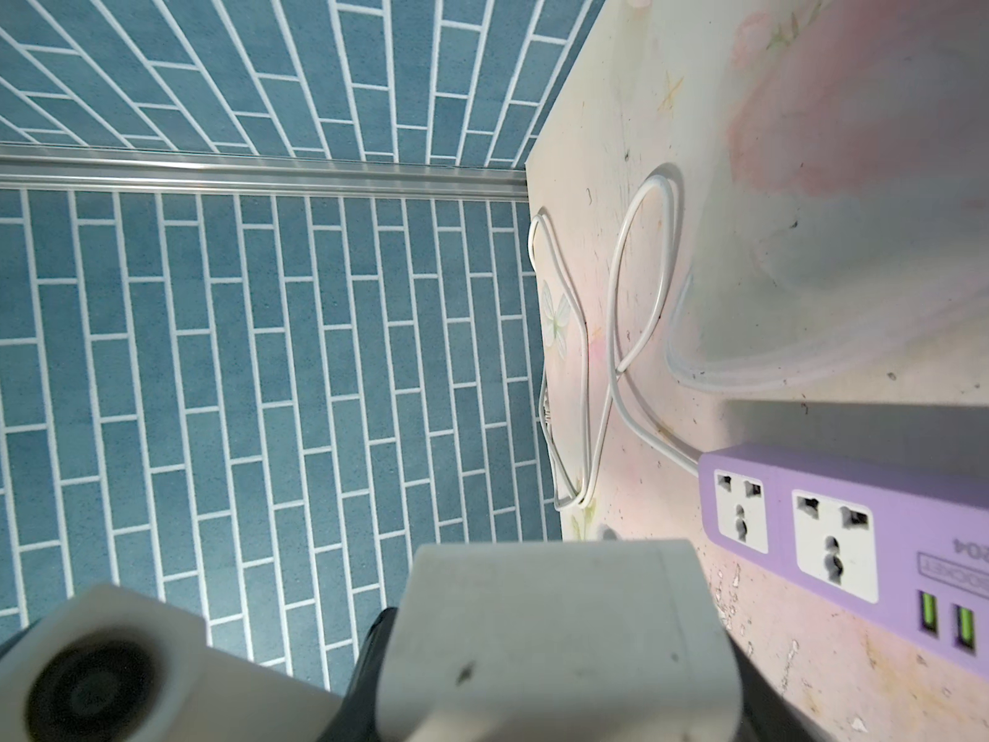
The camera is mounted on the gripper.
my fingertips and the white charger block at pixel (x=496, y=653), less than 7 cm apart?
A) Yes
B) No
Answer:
A
